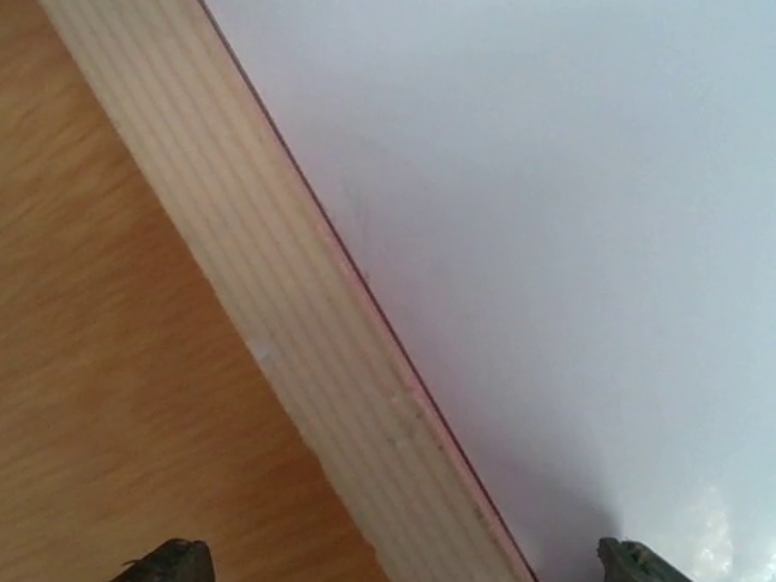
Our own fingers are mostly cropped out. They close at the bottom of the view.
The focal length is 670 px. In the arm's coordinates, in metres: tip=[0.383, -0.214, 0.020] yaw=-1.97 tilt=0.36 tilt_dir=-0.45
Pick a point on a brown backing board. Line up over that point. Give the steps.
Brown backing board: at (120, 4)
Going straight down, the gripper lands at: (403, 579)
Gap right in the picture ≈ -0.034 m
Gap up in the picture ≈ 0.076 m
Picture right, in the arm's axes = (cos(yaw), sin(yaw)) = (cos(-1.97), sin(-1.97)) = (-0.389, -0.921)
Picture up, in the arm's axes = (-sin(yaw), cos(yaw)) = (0.921, -0.389)
Move = gap right × picture right + gap up × picture up = -0.034 × (-0.389, -0.921) + 0.076 × (0.921, -0.389) = (0.083, 0.002) m
Goal = tip + move = (0.383, -0.214) + (0.083, 0.002) = (0.466, -0.212) m
Length of the move = √(0.083² + 0.002²) = 0.083 m
Already lined up (within 0.02 m)? 0.083 ≥ 0.02, so no
